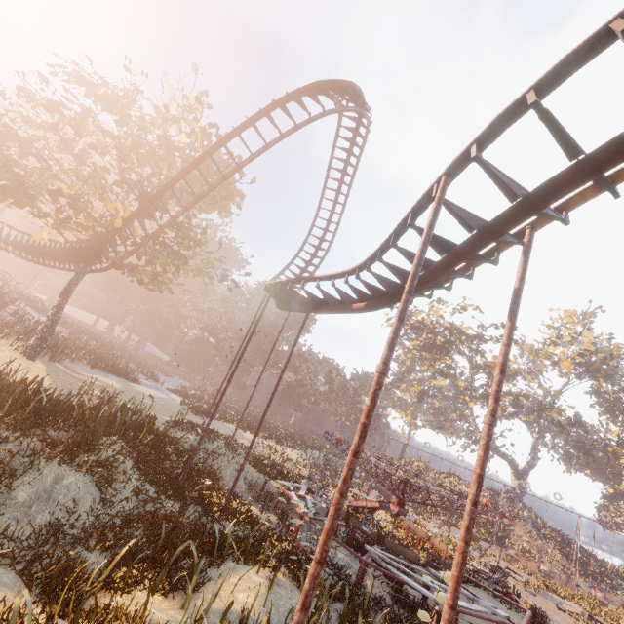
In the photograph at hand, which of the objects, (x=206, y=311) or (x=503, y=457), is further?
(x=206, y=311)

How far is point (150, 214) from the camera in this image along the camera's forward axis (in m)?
16.9

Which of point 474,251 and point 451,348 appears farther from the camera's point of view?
point 451,348

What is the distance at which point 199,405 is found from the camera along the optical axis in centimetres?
3428

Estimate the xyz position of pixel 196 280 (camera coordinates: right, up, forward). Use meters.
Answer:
(-24.56, 6.73, 66.31)

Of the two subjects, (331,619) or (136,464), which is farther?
(136,464)

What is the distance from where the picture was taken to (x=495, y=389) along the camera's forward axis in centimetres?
528

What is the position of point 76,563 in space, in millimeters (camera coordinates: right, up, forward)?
(-5227, -5573, 6926)

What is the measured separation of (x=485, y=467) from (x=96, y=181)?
20.3 meters

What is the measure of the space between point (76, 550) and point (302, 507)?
29.2ft

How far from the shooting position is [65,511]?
7.93m

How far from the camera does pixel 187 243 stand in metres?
20.8

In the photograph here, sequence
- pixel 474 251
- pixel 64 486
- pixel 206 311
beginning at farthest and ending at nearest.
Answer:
pixel 206 311, pixel 64 486, pixel 474 251

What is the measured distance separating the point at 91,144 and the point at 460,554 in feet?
74.6

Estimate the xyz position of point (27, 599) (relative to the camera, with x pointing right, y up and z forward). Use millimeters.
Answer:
(-4391, -4436, 4820)

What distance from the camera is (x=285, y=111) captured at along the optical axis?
623 inches

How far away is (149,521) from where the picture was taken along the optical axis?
963 cm

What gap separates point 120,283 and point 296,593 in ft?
195

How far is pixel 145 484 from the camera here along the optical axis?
35.0 ft

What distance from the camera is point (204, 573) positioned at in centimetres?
836

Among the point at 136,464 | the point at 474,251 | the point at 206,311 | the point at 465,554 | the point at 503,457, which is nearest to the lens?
the point at 465,554

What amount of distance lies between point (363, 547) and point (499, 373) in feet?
40.7

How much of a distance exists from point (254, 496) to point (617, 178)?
18189mm
